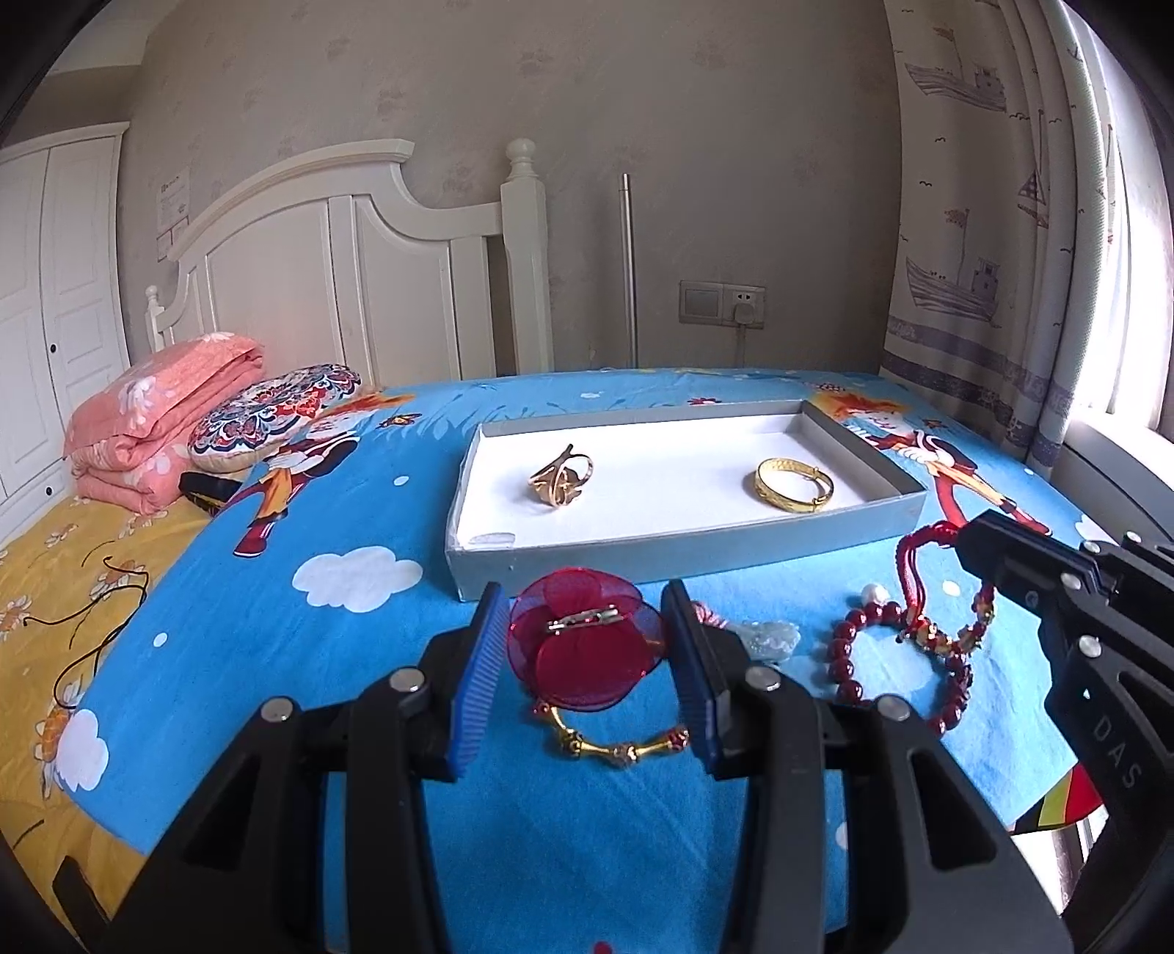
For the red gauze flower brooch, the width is 4.1 cm.
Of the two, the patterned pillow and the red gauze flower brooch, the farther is the patterned pillow.
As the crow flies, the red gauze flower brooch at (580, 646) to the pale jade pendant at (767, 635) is 10.5 cm.
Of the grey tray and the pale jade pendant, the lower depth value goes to the pale jade pendant.
